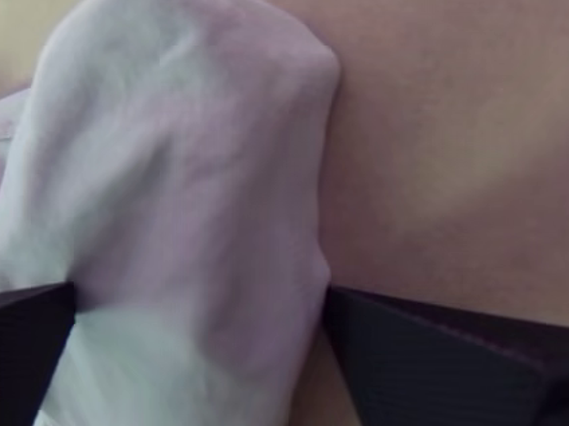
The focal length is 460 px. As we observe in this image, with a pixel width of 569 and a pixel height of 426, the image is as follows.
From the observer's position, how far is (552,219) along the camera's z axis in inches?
3.72

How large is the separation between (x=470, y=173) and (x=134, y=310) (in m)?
0.084

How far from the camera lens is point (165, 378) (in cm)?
10.1

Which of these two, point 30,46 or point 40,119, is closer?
point 40,119

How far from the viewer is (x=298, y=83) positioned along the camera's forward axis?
99 mm

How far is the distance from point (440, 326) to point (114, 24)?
3.55 inches

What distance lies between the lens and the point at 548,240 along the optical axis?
0.095 metres

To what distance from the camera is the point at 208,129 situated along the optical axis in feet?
0.303

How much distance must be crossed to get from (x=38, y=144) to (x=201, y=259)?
0.171ft

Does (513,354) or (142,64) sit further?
(142,64)

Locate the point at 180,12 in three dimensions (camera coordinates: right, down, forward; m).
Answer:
(-0.021, -0.043, 0.091)

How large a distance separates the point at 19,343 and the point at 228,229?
1.92 inches

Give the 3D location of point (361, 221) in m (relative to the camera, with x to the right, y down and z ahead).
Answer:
(0.019, 0.002, 0.115)

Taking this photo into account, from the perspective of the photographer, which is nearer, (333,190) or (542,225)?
(542,225)

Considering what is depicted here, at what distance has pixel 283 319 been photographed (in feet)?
0.341

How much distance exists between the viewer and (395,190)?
11.1 cm

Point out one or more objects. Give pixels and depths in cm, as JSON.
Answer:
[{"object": "sleeve", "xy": [183, 162], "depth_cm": 9.3}]

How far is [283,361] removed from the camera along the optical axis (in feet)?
0.346
